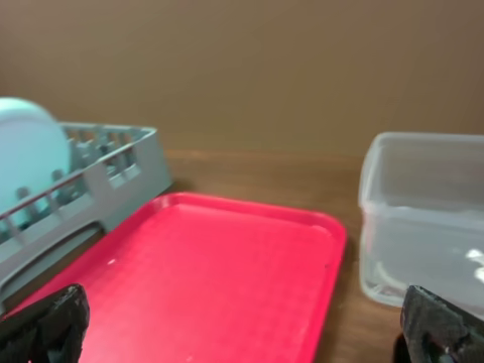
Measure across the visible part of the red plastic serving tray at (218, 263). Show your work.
True size ≈ 31.8 cm
Edge pixels: (54, 277), (336, 277)
Apparent size = 336 - 54 = 282 px
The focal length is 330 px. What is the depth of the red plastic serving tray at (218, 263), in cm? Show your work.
Depth = focal length × true size / apparent size = 330 × 31.8 / 282 = 37.2 cm
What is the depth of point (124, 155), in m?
0.501
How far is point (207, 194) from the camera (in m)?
0.548
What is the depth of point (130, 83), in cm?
72.2
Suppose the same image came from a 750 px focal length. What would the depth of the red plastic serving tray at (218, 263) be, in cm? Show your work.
Depth = focal length × true size / apparent size = 750 × 31.8 / 282 = 84.6 cm
